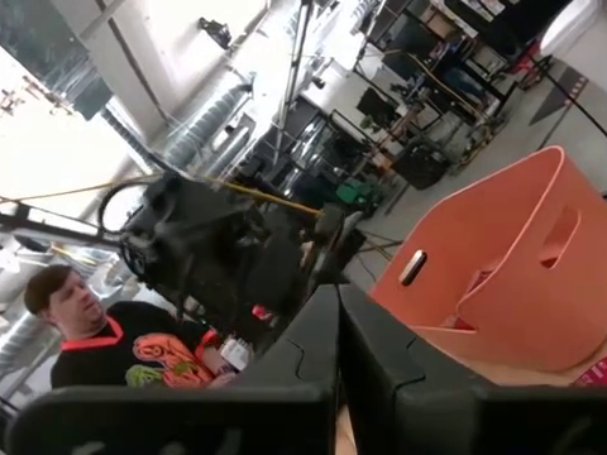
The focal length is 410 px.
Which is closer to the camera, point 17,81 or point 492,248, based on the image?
point 492,248

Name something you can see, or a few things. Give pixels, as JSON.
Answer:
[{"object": "person", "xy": [91, 330]}]

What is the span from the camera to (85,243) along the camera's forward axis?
3.071 metres

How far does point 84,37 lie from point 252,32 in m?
2.243

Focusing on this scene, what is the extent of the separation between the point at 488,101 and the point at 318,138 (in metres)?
1.909

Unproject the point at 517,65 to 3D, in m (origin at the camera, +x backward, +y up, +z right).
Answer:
(-3.855, 1.534, 2.024)

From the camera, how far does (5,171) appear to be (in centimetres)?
286.5

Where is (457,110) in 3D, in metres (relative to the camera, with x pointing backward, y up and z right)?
(-4.084, 1.166, 1.532)

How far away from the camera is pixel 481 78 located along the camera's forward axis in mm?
3956

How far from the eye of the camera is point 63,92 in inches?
97.34

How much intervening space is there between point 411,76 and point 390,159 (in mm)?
926

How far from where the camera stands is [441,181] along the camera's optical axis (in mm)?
4202

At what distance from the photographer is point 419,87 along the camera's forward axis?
4.118 metres

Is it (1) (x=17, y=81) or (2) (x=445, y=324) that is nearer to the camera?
(2) (x=445, y=324)

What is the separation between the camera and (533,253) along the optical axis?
321 mm

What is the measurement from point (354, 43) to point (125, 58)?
2696 millimetres

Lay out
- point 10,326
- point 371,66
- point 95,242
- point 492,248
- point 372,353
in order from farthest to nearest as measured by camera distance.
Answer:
1. point 371,66
2. point 10,326
3. point 95,242
4. point 492,248
5. point 372,353

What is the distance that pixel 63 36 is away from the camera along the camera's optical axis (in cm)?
222.4
